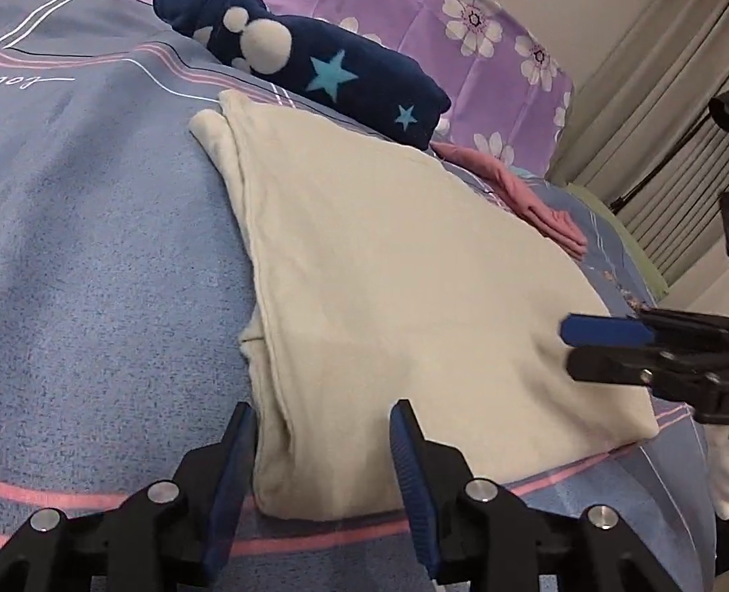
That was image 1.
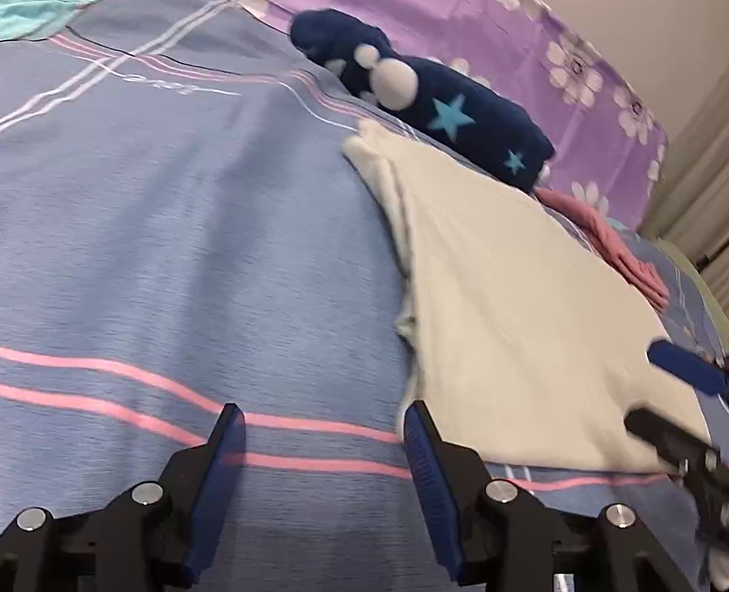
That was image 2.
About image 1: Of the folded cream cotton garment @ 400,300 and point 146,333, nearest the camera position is point 146,333.
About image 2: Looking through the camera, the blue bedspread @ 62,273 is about five inches away.
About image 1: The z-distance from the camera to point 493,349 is eight inches.
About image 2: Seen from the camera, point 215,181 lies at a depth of seven inches.
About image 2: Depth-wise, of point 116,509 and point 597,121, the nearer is point 116,509.
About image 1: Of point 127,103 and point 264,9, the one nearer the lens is point 127,103.
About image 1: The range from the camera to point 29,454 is three inches.
